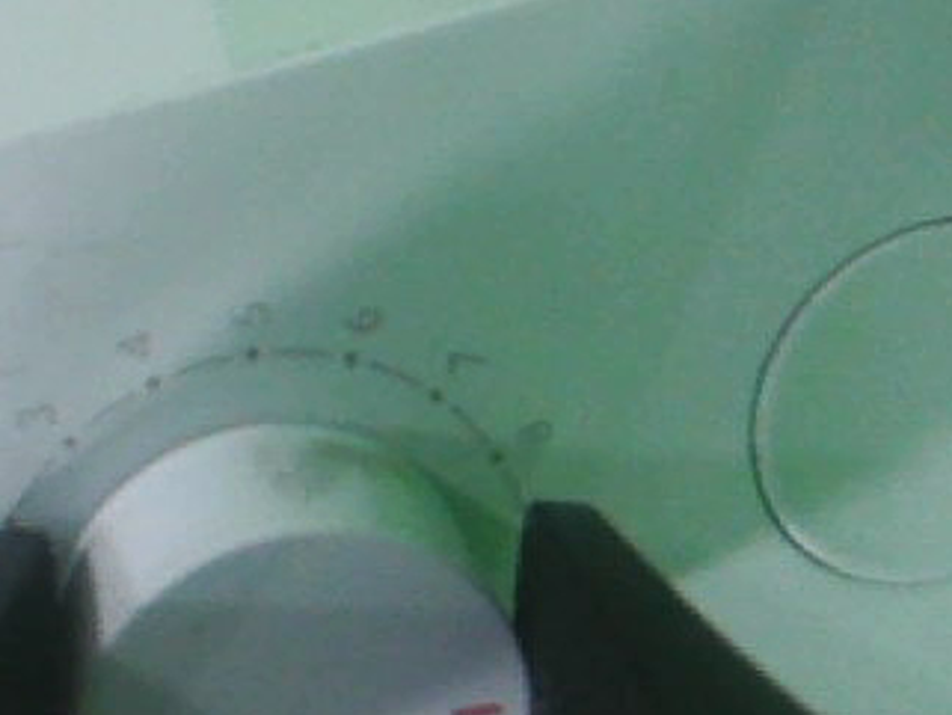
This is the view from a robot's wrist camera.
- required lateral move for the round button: right
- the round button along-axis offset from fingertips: 1.4 centimeters
